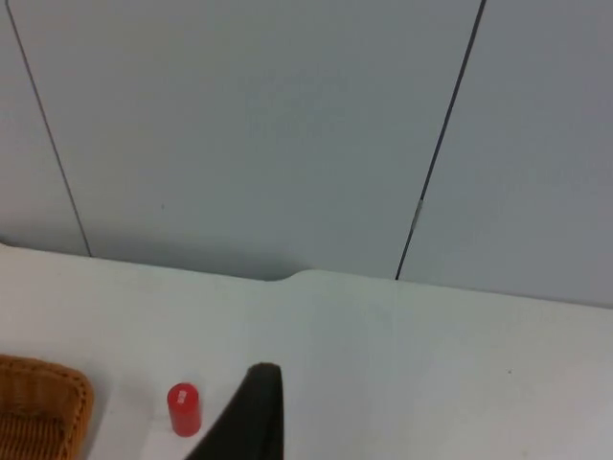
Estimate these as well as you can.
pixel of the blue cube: Not in frame.
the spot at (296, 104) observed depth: 55.6 cm.
